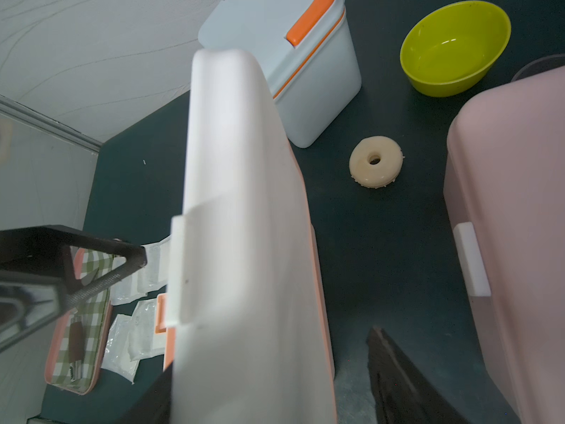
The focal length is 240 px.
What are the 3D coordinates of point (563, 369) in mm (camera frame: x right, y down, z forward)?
(135, 71, 114)

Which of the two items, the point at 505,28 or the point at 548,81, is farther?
the point at 505,28

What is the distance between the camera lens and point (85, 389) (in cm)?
49.9

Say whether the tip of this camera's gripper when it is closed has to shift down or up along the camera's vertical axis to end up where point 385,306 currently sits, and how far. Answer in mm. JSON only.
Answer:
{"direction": "down", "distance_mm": 59}

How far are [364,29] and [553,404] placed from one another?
0.492 m

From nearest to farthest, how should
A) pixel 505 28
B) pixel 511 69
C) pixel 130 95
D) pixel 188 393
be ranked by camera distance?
pixel 188 393 → pixel 505 28 → pixel 511 69 → pixel 130 95

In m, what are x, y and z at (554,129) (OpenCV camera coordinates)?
(0.160, -0.045, 0.137)

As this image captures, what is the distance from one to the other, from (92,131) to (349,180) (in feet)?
2.772

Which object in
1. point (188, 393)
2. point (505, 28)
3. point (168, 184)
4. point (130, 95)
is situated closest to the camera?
point (188, 393)

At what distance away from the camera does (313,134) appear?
0.393m

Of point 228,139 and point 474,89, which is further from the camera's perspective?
point 474,89

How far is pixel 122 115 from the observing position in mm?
721

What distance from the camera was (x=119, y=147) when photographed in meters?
0.744

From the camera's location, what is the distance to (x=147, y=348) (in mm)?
457

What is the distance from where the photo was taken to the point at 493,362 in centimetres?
19.2

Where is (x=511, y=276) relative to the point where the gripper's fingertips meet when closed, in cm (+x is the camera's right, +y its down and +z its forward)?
(12.8, -1.5, 3.7)

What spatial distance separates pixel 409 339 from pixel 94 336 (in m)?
0.620

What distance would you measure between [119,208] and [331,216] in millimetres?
589

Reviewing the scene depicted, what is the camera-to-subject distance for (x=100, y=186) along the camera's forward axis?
734 mm

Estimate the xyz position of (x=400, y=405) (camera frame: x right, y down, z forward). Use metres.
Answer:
(0.035, 0.054, 0.072)

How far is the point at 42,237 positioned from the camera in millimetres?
180

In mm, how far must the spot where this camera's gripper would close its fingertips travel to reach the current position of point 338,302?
244

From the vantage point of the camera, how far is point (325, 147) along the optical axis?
392mm

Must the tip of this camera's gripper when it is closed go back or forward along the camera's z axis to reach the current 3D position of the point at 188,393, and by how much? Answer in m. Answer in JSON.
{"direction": "back", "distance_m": 0.029}

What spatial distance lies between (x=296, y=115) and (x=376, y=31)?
8.61 inches

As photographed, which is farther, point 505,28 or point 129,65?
point 129,65

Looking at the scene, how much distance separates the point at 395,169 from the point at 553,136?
17.4cm
